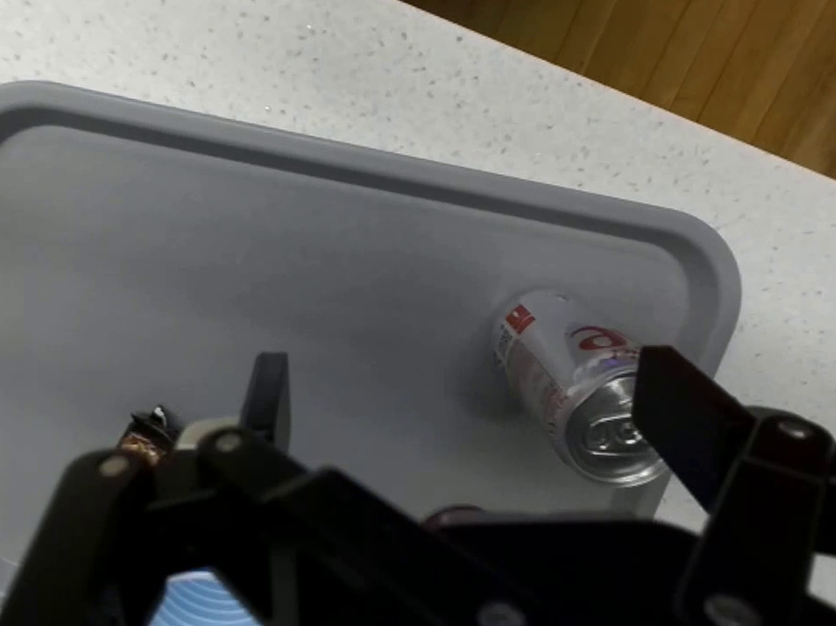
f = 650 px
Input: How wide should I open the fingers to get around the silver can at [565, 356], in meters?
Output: About 0.049 meters.
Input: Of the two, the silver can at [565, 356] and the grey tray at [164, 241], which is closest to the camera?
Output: The silver can, by the look of it.
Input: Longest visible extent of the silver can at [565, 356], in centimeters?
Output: I'd guess 11.0 centimeters.
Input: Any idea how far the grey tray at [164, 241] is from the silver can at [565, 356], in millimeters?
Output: Roughly 203 millimeters.
